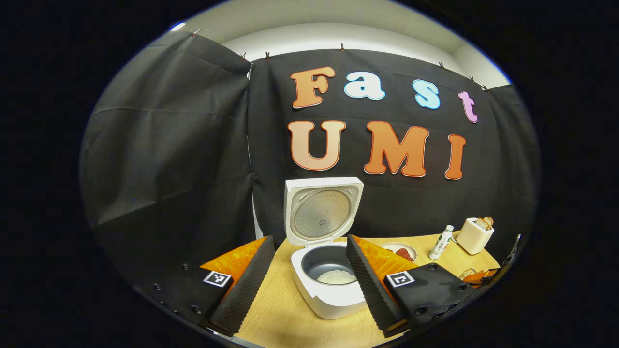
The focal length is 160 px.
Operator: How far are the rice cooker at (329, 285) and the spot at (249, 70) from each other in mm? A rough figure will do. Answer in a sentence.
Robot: The direct distance between the rice cooker at (329, 285) and the spot at (249, 70) works out to 1376 mm.
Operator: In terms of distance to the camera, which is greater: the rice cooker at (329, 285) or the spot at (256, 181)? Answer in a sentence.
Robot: Between the rice cooker at (329, 285) and the spot at (256, 181), the object deeper in the scene is the spot at (256, 181).
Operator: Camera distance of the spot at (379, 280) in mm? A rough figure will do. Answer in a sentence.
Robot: The spot at (379, 280) has a depth from the camera of 69 mm.
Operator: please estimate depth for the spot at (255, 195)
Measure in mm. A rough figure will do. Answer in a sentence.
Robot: From the viewpoint of this photo, the spot at (255, 195) is 959 mm away.
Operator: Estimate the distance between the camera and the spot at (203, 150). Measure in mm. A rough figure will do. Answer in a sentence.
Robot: The spot at (203, 150) sits 601 mm from the camera.
